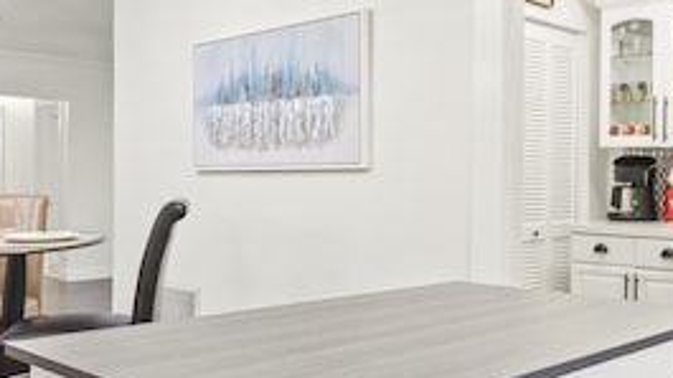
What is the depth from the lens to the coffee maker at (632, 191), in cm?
458.2
